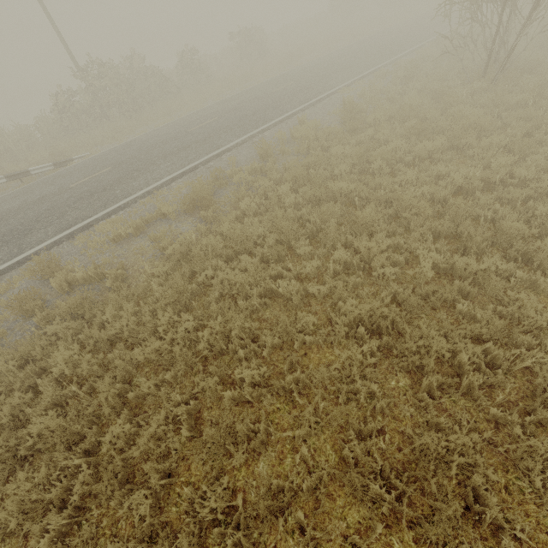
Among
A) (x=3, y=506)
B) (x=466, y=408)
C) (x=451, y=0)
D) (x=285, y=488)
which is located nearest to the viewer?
(x=285, y=488)

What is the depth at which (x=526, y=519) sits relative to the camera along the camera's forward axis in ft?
9.08

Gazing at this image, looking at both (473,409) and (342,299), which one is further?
(342,299)

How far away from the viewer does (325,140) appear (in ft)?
33.2

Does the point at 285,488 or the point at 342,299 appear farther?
the point at 342,299

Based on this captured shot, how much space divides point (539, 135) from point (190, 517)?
11.1 meters

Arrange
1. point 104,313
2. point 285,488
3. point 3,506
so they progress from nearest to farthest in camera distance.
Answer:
1. point 285,488
2. point 3,506
3. point 104,313

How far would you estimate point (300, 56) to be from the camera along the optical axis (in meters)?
22.8

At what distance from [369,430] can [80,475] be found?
3696mm

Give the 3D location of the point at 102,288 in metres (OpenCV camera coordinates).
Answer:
(-4.10, 0.34, 6.55)

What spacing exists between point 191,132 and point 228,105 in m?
3.87

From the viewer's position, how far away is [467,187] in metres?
6.25

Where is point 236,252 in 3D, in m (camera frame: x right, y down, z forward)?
(-0.90, -0.53, 6.60)

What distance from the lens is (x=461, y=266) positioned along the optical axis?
4738 mm

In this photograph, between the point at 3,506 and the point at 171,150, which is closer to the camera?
the point at 3,506

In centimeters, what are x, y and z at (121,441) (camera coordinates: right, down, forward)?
(-214, 235, 384)

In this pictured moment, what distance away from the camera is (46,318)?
604cm

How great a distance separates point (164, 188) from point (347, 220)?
6.64 metres

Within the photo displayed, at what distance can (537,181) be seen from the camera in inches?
231

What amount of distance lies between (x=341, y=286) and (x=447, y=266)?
200 centimetres

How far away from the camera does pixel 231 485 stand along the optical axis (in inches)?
131

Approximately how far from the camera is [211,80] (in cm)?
2291
